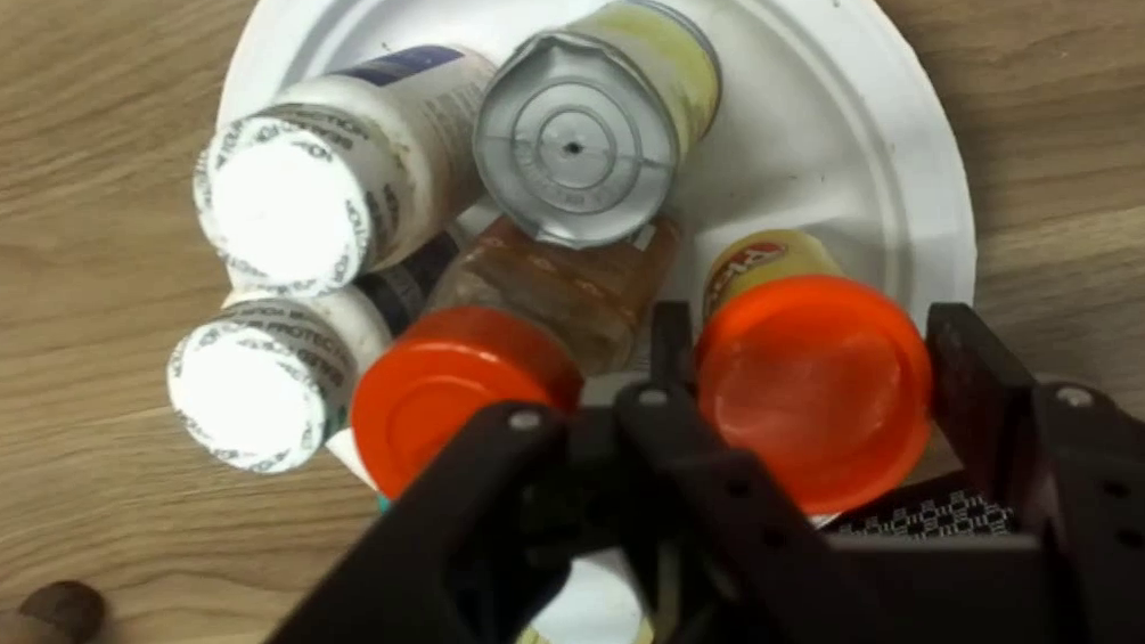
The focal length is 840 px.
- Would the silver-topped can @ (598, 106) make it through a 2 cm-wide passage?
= no
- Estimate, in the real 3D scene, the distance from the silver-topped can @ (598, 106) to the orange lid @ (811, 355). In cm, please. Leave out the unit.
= 6.5
